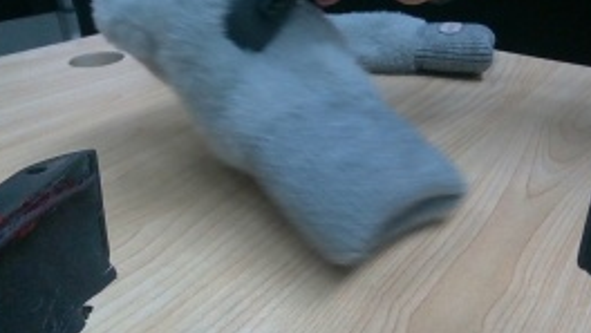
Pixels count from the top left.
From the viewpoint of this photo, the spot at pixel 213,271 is 0.199 meters away.
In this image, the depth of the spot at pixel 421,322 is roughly 0.173 meters.
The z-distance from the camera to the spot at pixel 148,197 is 0.247 meters.
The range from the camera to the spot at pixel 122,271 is 0.199 meters.
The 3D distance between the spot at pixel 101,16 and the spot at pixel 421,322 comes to 0.195 meters.
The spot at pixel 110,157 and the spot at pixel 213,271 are 0.124 meters apart.
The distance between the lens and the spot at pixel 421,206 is 0.214 meters.
